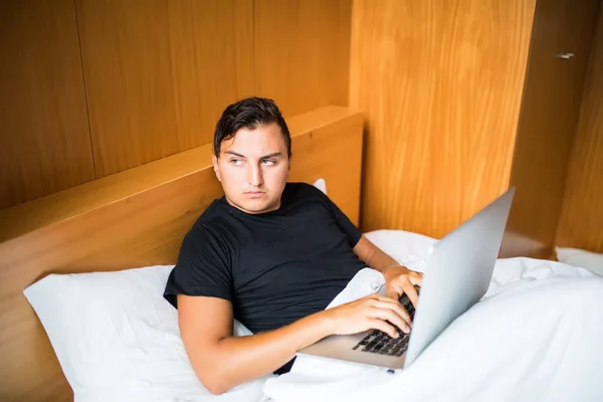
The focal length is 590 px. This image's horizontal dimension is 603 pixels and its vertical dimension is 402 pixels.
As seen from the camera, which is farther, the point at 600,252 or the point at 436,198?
the point at 600,252

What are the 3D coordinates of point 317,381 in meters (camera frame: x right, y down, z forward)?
(0.03, 0.35, 1.14)

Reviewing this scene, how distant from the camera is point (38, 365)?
1201 millimetres

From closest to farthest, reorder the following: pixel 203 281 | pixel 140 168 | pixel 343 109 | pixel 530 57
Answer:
pixel 203 281, pixel 140 168, pixel 530 57, pixel 343 109

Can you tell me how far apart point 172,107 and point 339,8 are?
0.93 meters

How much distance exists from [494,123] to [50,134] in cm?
143

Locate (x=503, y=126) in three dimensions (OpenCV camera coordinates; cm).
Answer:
(69, -26, 202)

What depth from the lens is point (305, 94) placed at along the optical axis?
2.18 m

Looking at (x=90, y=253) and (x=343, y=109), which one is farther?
(x=343, y=109)

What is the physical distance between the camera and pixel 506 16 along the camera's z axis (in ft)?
6.35

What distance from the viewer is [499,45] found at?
6.45ft

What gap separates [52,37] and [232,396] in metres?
0.85

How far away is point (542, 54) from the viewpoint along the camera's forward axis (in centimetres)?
201

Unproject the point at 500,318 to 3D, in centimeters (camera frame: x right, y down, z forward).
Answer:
(36, 21, 106)

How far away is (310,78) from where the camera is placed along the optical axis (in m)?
2.19

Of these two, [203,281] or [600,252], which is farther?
[600,252]

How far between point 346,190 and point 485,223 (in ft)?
3.80

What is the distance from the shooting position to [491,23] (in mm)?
1964

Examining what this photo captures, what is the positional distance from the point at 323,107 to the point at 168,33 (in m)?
0.88

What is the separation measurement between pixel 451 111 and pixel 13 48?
1452mm

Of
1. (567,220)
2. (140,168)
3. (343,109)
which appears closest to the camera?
(140,168)

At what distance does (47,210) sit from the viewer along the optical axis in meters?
1.24

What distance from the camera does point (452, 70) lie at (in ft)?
6.81
